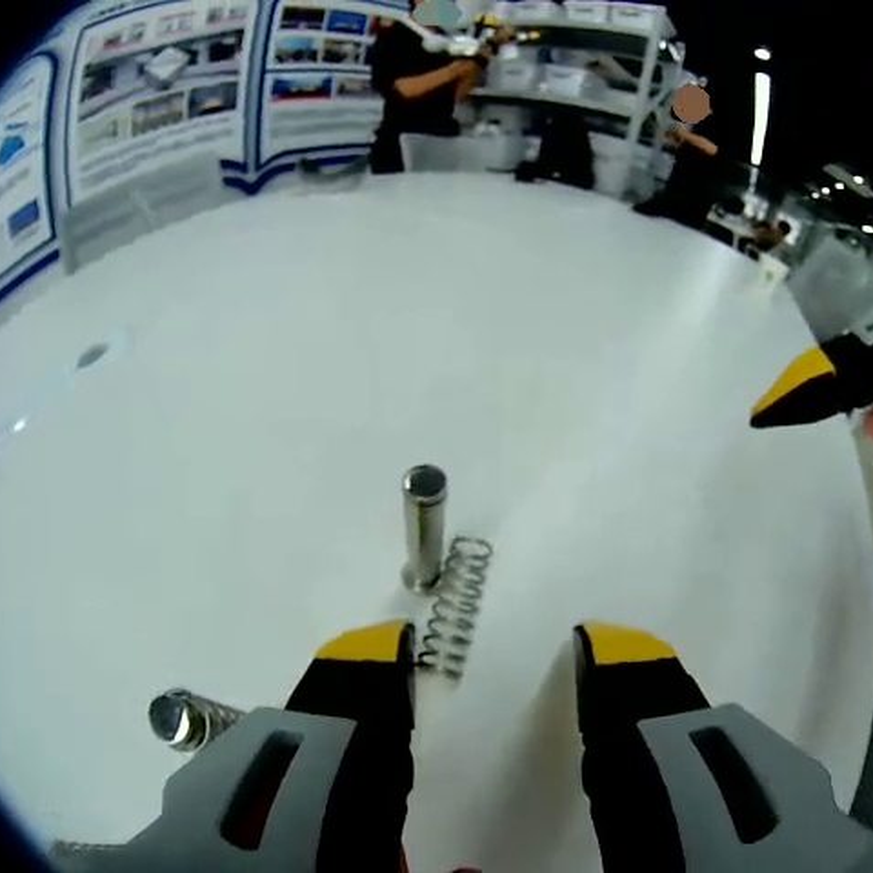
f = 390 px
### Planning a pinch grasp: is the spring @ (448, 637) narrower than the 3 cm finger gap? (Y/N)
Y

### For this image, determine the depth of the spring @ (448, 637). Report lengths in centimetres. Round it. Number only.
12

